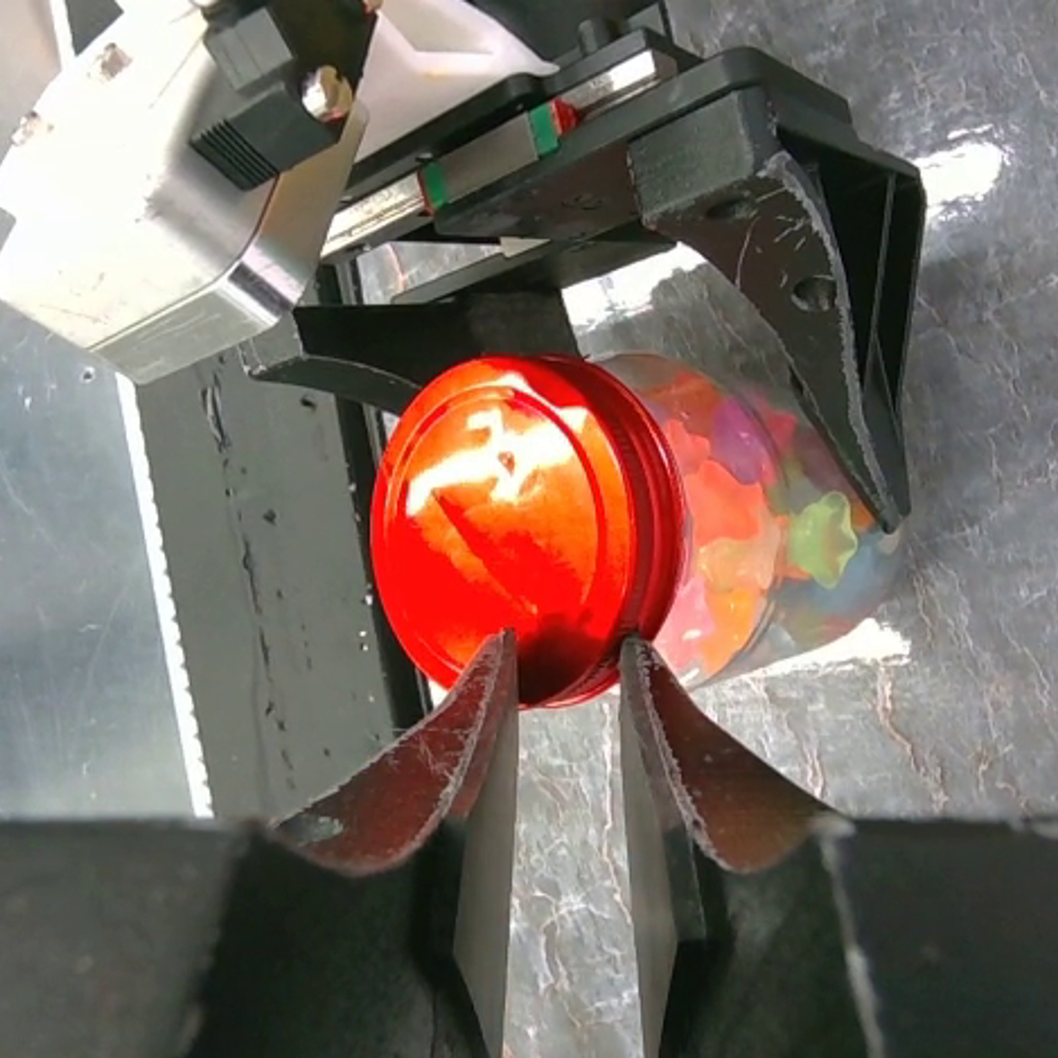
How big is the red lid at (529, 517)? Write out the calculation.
Physical span: about 5.7 cm
Edges: (529, 359), (529, 702)
Span in the image = 702 - 359 = 343 px
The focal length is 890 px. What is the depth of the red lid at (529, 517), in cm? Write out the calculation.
Distance = focal length * physical span / span in the image = 890 * 5.7 / 343 = 14.8 cm
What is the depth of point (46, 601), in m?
0.445
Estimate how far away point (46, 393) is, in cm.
42.7
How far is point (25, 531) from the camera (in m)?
0.448
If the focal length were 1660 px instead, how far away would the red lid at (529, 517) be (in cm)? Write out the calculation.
Distance = focal length * physical span / span in the image = 1660 * 5.7 / 343 = 27.6 cm
